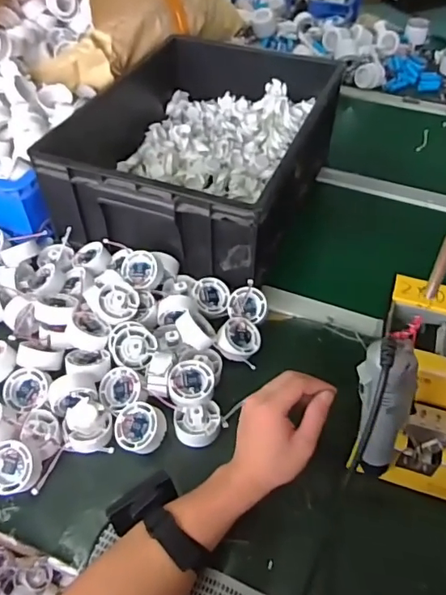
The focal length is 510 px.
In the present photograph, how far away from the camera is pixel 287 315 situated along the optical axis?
2.401 ft

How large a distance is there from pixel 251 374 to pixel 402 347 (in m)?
0.297

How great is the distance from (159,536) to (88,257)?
1.434 ft

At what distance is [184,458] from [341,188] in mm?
571

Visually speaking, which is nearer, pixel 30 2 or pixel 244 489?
pixel 244 489

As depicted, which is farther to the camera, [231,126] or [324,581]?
[231,126]

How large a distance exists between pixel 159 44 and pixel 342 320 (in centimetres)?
65.2

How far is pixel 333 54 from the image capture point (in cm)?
121.3

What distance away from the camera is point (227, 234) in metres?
0.702

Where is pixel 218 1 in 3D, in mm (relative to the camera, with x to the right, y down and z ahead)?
(-9, -666, 1162)

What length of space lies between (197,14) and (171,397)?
83.7 centimetres

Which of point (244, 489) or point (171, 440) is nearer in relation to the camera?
point (244, 489)

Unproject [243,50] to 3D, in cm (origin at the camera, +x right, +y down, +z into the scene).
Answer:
(3.7, -45.2, 94.4)

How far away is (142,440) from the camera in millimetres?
575

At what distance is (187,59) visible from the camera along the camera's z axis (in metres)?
0.995

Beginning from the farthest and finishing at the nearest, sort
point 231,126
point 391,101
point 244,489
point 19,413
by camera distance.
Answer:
1. point 391,101
2. point 231,126
3. point 19,413
4. point 244,489

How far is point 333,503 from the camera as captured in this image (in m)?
0.544

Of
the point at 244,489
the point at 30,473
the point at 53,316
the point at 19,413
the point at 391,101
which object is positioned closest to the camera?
the point at 244,489

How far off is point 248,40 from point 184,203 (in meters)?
0.830

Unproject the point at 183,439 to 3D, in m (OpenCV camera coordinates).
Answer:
(-0.046, 0.165, 0.595)

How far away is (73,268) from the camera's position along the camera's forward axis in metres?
0.757

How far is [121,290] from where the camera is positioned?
68.7cm

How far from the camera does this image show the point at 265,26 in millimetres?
1313
